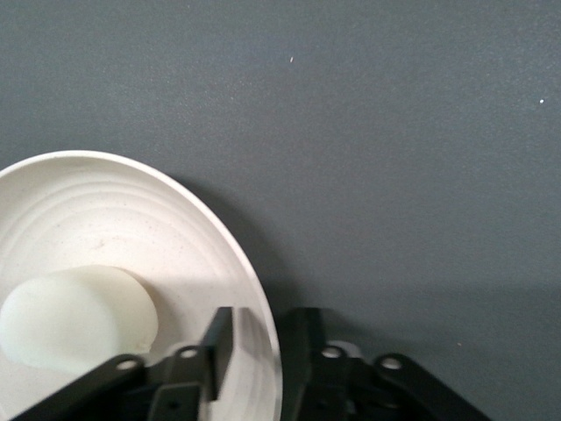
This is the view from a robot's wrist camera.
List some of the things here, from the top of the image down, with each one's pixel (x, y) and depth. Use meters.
white rounded object: [60, 210], 0.175 m
white rounded object: [74, 321], 0.136 m

